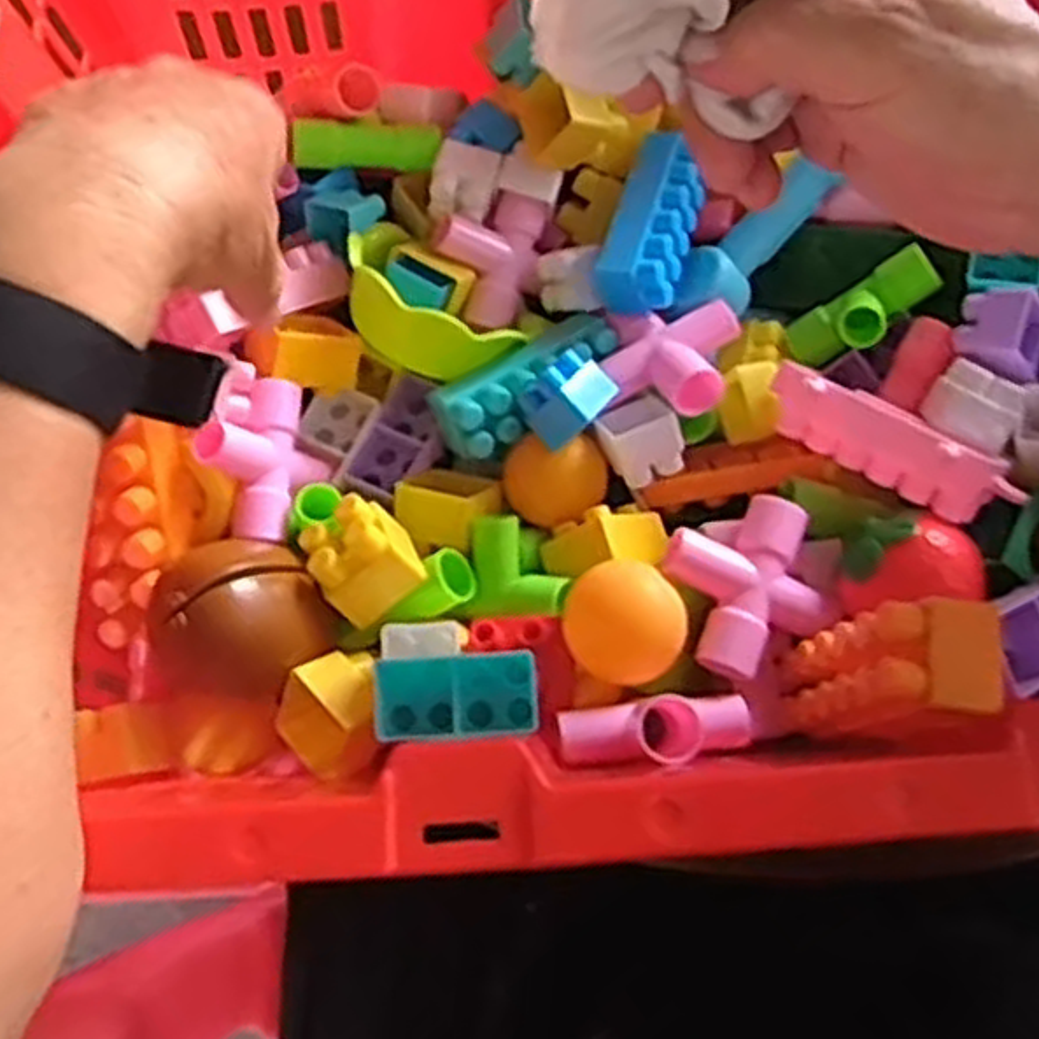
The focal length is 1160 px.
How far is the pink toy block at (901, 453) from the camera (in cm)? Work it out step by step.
Endpoints: (776, 373), (1022, 501)
True size ≈ 8.9 cm
Size in the image = √((1022 - 776)² + (501 - 373)²) = 277 px
Depth = focal length · true size / size in the image = 1160 · 8.9 / 277 = 37.3 cm
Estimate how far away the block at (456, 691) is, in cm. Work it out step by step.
Endpoints: (375, 701), (538, 692)
True size ≈ 4.9 cm
Size in the image = √((538 - 375)² + (701 - 692)²) = 163 px
Depth = focal length · true size / size in the image = 1160 · 4.9 / 163 = 34.9 cm
